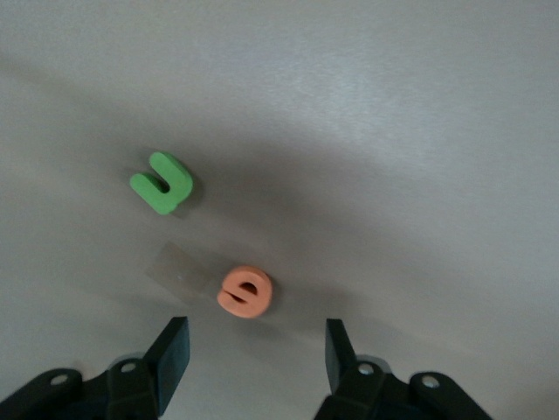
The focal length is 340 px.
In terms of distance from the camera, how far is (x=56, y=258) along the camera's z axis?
0.18 m

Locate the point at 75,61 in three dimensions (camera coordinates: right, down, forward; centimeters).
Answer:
(-9.7, -7.0, 15.7)

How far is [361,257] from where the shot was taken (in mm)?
171

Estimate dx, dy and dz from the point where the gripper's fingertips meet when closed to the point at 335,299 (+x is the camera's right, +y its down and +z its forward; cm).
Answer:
(3.9, -1.4, 1.3)

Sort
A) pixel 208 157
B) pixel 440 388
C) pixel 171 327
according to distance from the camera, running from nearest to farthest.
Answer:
pixel 440 388 → pixel 171 327 → pixel 208 157

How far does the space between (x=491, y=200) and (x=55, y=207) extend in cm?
21.8

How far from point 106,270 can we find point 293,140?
4.69 inches

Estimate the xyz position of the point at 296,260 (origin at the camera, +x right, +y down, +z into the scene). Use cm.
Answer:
(0.8, 2.5, 17.3)

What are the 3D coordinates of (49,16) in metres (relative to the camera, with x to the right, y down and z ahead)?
(-0.106, -0.089, 0.153)

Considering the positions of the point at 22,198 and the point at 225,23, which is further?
the point at 22,198

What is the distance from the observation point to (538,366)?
179 mm

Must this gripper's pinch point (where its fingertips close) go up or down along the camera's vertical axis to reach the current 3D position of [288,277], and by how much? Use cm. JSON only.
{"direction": "up", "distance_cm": 2.5}

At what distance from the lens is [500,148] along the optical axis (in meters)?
0.16

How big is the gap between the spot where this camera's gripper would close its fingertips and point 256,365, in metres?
0.04

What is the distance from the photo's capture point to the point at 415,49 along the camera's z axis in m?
0.15

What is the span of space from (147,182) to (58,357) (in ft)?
0.39

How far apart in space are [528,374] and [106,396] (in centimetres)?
20.5

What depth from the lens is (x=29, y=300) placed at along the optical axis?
184mm

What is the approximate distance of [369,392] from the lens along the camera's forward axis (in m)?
0.10

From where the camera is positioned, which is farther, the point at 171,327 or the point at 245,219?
the point at 245,219

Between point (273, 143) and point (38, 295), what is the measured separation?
152mm

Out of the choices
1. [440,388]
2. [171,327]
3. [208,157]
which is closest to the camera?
[440,388]

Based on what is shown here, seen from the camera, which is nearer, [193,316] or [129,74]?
[129,74]

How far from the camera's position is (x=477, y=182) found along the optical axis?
0.16m

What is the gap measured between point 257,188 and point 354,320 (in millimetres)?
86

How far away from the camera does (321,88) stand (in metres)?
0.15

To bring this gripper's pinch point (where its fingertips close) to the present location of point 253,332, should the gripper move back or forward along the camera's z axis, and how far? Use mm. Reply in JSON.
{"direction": "forward", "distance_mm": 19}
